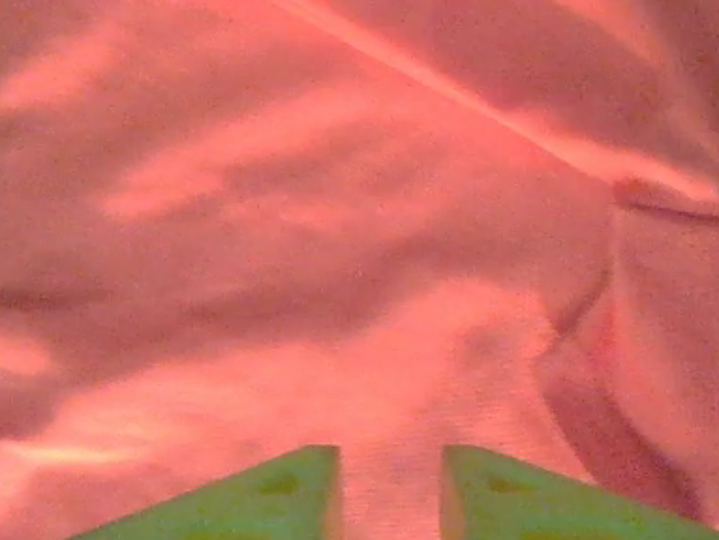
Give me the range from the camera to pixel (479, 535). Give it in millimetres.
Looks like 70 mm.
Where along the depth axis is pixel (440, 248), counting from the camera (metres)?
Roughly 0.204 m from the viewpoint.
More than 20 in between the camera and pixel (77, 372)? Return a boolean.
false
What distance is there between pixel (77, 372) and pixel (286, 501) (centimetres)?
Estimated: 23.7 cm.
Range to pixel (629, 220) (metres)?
About 0.176 m from the camera.
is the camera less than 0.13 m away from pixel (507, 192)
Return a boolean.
false
